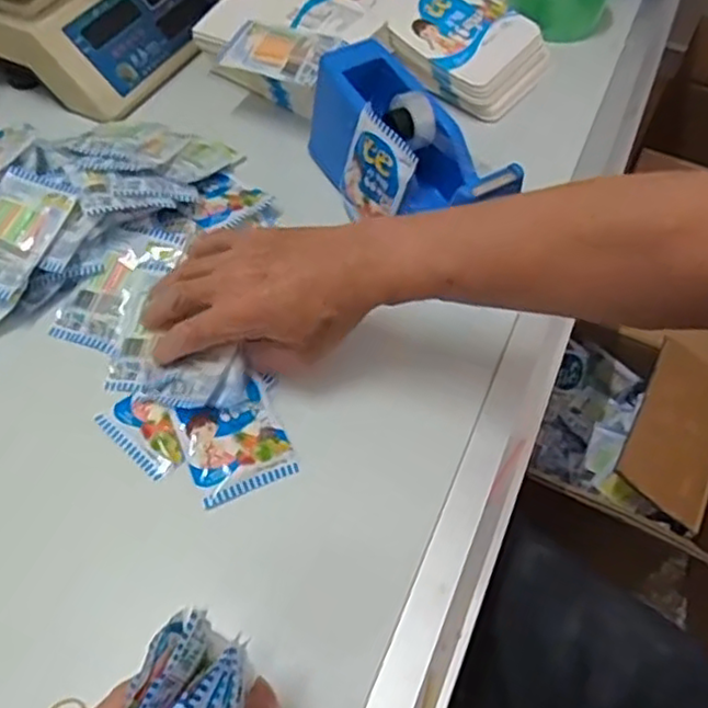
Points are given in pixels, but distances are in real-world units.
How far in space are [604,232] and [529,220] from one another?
0.039 metres

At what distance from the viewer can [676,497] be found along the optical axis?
89.2 cm

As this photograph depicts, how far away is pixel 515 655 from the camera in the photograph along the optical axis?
52.5cm

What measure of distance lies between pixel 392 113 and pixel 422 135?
0.029m

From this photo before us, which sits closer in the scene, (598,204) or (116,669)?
(598,204)

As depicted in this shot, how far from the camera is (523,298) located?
389 mm

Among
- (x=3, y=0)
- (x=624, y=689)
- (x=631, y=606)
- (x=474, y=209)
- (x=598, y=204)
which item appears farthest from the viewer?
(x=3, y=0)

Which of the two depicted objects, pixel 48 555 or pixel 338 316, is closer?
pixel 338 316

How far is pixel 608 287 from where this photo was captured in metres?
0.358

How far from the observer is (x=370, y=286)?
1.373 feet

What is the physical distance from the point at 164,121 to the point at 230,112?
0.065 m

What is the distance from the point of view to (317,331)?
0.436m

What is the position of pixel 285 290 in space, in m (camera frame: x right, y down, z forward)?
(-0.041, -0.038, 0.428)

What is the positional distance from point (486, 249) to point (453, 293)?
3.5cm

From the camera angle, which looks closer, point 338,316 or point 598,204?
point 598,204

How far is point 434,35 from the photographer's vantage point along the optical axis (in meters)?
0.676

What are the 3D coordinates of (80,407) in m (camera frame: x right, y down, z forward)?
(-0.214, 0.041, 0.560)

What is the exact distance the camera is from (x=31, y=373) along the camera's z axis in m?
0.550

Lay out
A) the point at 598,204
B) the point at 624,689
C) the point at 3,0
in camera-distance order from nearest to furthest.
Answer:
the point at 598,204
the point at 624,689
the point at 3,0

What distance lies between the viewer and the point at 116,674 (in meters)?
0.501

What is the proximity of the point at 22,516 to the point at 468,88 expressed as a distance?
523mm

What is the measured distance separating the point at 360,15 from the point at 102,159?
27.7cm

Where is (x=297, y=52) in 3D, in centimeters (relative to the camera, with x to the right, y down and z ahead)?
(-4.9, -26.2, 61.8)
